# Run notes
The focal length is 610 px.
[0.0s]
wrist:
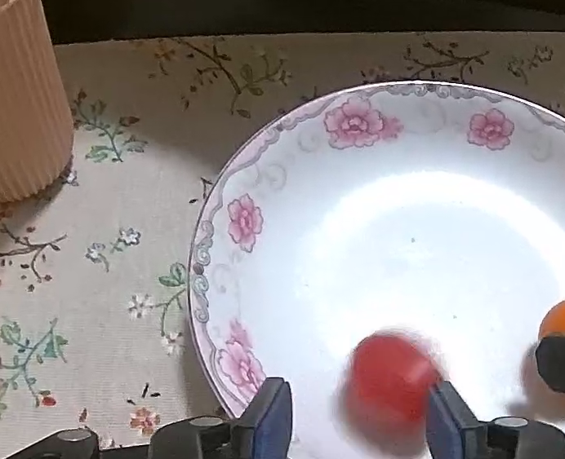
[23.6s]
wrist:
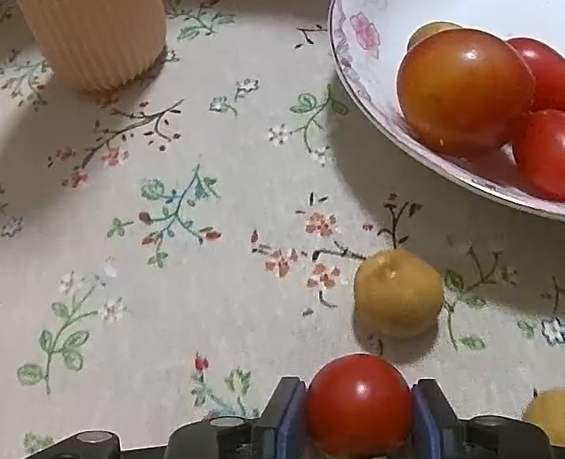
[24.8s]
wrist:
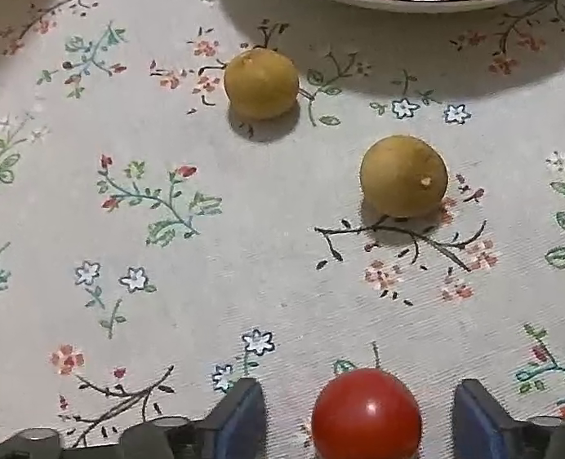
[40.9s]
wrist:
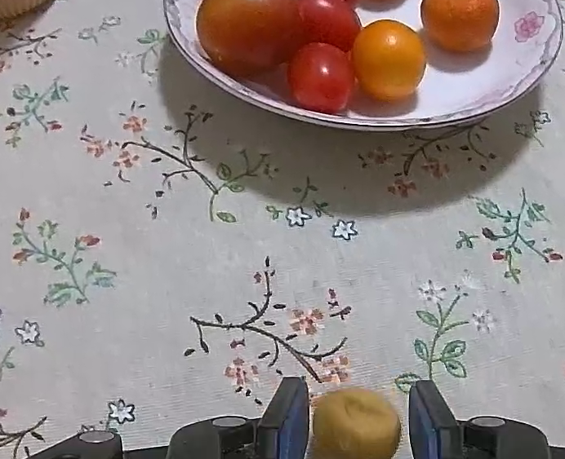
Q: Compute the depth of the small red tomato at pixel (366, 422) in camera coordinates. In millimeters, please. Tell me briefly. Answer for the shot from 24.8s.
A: The small red tomato at pixel (366, 422) sits about 141 millimetres away.
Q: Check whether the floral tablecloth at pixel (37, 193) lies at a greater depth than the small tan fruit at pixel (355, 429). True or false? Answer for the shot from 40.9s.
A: true
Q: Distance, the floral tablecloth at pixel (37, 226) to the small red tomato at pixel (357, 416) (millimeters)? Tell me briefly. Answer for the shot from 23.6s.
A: Around 151 millimetres.
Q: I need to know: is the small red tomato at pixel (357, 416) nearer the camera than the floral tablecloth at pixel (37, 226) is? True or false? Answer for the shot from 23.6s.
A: true
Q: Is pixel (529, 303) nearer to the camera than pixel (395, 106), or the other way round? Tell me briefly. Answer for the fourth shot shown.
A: It looks like pixel (529, 303) is nearer.
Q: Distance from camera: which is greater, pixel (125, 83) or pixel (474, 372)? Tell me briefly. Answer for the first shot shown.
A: Pixel (125, 83) is the more distant one.
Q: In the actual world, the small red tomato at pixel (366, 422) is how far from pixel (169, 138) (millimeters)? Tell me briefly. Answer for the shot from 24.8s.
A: I get 130 millimetres.
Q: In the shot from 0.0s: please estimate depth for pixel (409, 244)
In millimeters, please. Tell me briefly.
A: 234 millimetres from the camera.
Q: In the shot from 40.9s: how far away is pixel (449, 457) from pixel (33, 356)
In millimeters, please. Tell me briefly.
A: They're about 156 millimetres apart.
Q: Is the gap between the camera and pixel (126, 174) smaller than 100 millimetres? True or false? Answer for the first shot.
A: false
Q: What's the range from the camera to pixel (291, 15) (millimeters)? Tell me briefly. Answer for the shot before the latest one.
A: Maybe 242 millimetres.
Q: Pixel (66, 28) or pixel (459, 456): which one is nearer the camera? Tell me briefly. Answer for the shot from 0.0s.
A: Pixel (459, 456) is nearer the lens.
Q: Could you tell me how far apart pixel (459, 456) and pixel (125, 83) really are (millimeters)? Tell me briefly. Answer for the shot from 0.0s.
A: Roughly 249 millimetres.
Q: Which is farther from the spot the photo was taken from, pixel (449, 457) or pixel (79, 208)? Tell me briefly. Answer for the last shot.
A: That would be pixel (79, 208).
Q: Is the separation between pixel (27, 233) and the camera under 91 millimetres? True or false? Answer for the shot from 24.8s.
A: false
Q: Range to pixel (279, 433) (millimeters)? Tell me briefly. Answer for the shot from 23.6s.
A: Roughly 117 millimetres from the viewpoint.
